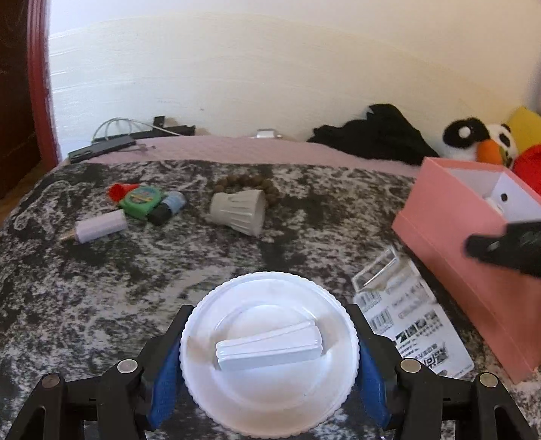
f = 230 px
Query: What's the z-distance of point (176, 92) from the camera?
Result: Estimated at 0.623 meters.
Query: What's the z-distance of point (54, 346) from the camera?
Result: Estimated at 0.173 meters.
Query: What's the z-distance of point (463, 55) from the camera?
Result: Estimated at 0.532 meters.
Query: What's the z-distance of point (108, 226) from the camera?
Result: Estimated at 0.300 meters.
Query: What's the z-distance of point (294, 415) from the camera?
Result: Estimated at 0.069 meters.
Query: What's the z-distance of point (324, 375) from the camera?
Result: Estimated at 0.077 meters.
